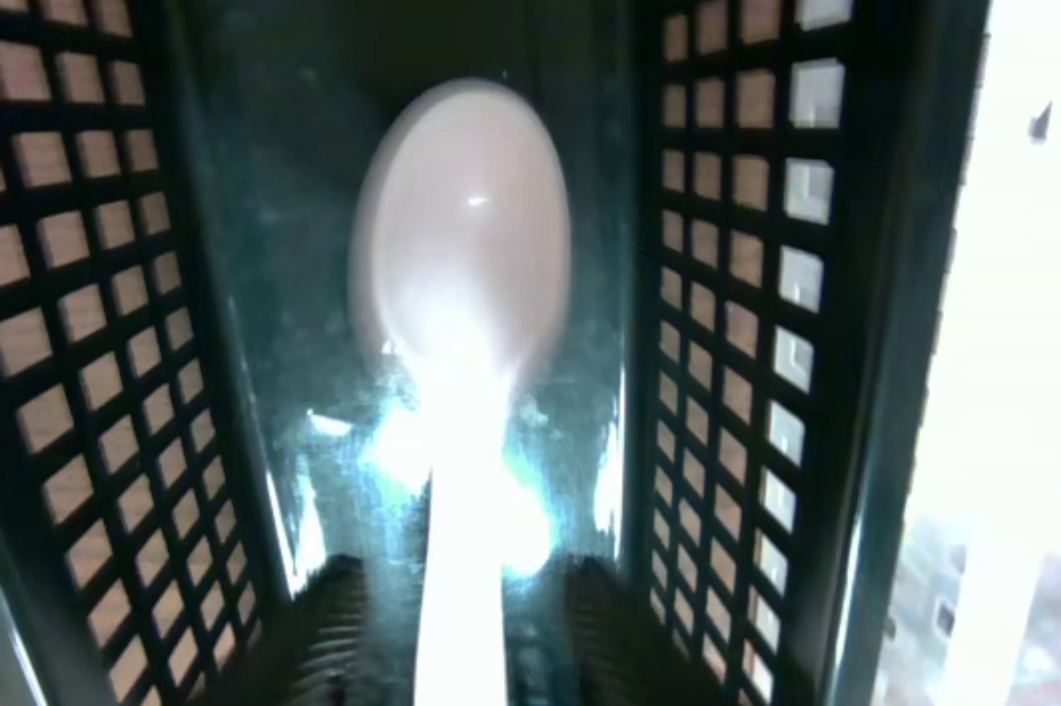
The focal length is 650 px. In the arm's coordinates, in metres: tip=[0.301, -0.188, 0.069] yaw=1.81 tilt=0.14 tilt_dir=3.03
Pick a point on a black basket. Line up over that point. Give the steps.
Black basket: at (90, 166)
Going straight down, the gripper lands at: (439, 401)
Gap right in the picture ≈ -0.061 m
Gap up in the picture ≈ 0.058 m
Picture right, in the arm's axes = (cos(yaw), sin(yaw)) = (cos(1.81), sin(1.81)) = (-0.237, 0.972)
Picture up, in the arm's axes = (-sin(yaw), cos(yaw)) = (-0.972, -0.237)
Move = gap right * picture right + gap up * picture up = -0.061 * (-0.237, 0.972) + 0.058 * (-0.972, -0.237) = (-0.042, -0.073) m
Goal = tip + move = (0.301, -0.188) + (-0.042, -0.073) = (0.259, -0.261) m
Distance to move = sqrt((-0.042)^2 + (-0.073)^2) = 0.084 m
Already lined up (within 0.02 m)? 0.084 >= 0.02, so no
